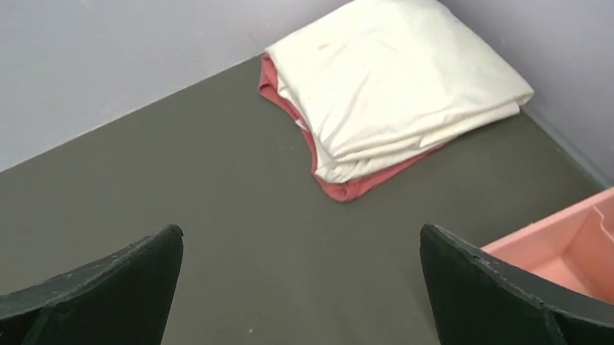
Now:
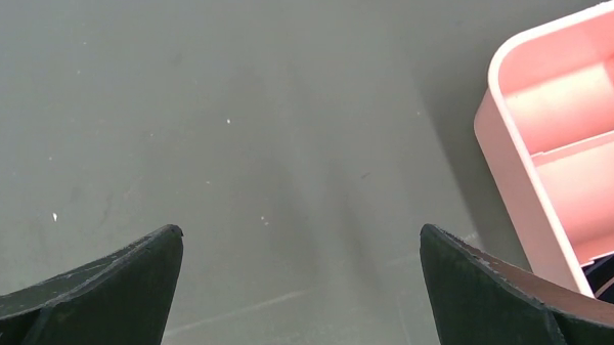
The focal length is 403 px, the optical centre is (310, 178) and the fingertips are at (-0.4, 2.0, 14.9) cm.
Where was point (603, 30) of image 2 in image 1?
[554, 233]
